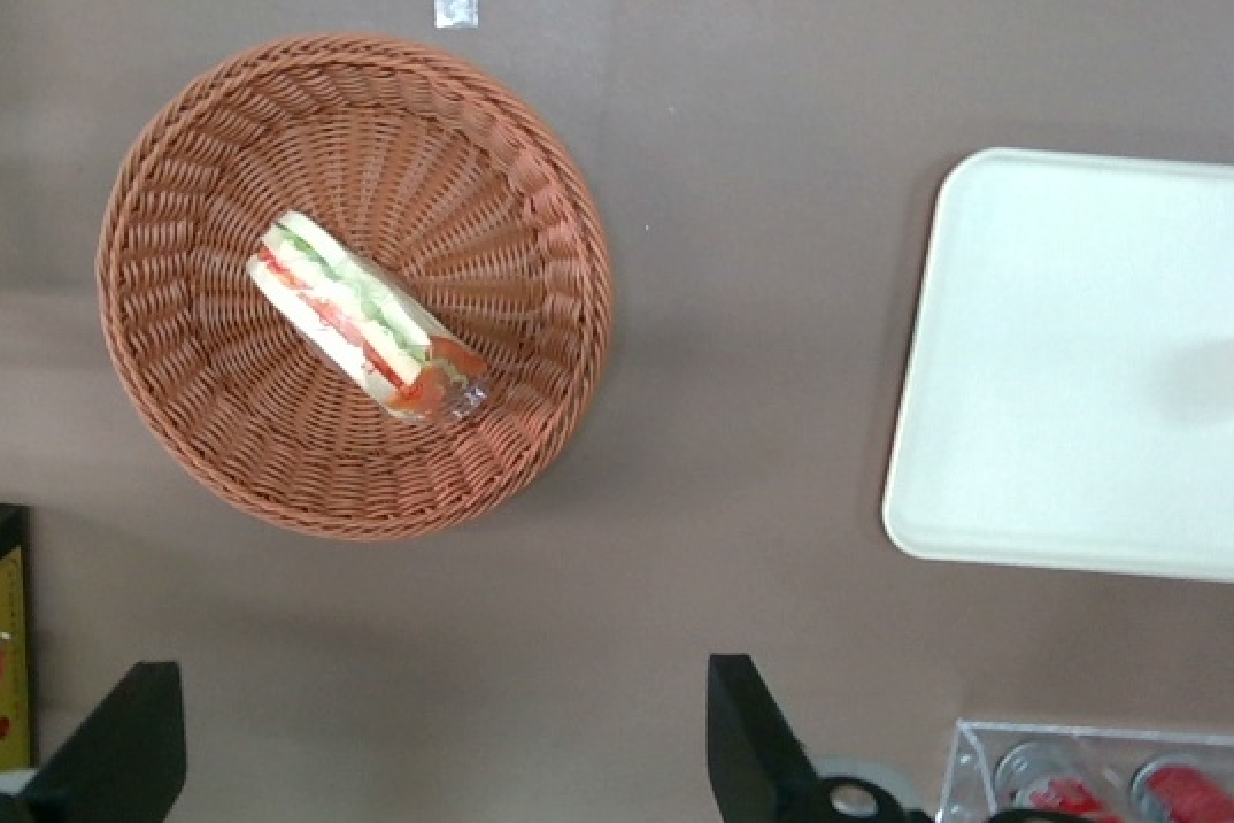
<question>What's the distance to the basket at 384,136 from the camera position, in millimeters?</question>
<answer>approx. 531 millimeters</answer>
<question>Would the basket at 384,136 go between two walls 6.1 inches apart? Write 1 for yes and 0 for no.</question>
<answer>0</answer>
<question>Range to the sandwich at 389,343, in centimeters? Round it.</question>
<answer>approx. 45 centimeters</answer>
